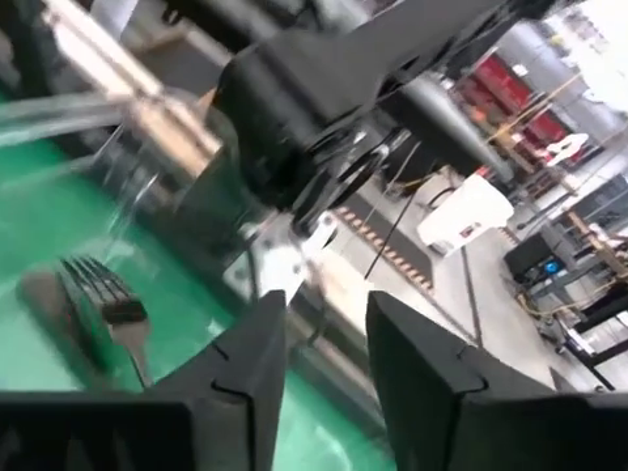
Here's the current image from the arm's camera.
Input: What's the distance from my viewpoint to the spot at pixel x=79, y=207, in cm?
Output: 26.4 cm.
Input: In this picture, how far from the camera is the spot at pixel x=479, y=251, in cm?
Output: 419.3 cm.
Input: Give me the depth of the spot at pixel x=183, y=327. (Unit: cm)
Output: 26.1 cm.
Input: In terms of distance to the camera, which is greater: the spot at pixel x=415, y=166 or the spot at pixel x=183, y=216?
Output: The spot at pixel x=415, y=166.
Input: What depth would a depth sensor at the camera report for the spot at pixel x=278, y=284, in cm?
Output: 31.5 cm.
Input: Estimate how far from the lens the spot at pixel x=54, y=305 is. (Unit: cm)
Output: 21.0 cm.
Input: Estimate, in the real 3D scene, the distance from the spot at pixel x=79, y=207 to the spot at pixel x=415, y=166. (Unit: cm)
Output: 340.2 cm.
